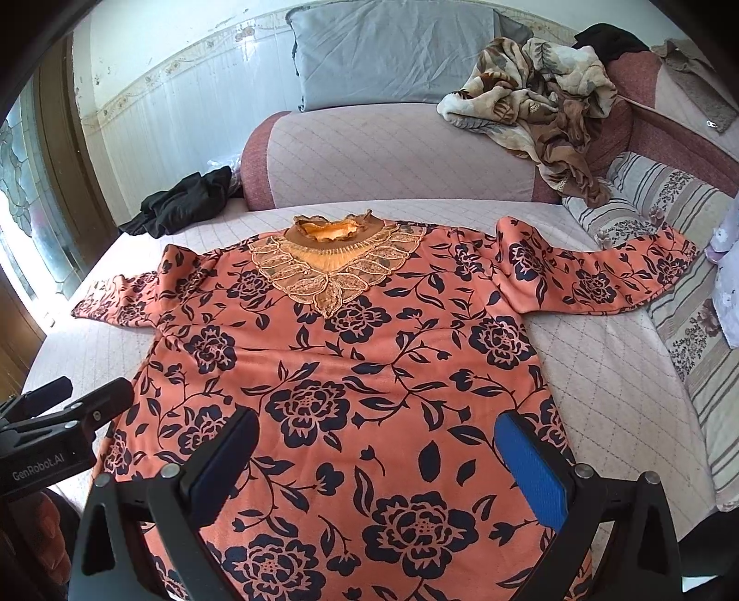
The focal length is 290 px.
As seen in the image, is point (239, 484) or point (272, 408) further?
point (272, 408)

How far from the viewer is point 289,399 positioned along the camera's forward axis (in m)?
0.250

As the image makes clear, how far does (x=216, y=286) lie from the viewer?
39.1 cm

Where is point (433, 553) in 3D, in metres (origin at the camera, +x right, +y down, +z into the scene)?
(0.041, 0.163, 0.152)

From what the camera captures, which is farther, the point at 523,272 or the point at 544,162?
the point at 544,162

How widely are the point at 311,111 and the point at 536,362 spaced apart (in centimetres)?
75.8

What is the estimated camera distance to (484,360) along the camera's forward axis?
0.902 feet

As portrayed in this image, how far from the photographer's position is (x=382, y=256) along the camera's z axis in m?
0.408

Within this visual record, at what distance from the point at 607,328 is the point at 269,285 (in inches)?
18.66

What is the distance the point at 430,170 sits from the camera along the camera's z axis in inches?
22.43

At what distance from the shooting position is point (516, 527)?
0.507ft

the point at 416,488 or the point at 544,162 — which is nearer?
the point at 416,488

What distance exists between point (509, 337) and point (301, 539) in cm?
27.6

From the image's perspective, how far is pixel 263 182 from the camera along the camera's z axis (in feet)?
1.958

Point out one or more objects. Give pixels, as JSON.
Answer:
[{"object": "grey pillow", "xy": [393, 56]}]

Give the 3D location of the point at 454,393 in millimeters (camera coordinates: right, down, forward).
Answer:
(71, 62, 244)

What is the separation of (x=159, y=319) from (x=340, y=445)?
325 millimetres

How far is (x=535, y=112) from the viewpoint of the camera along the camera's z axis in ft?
1.499
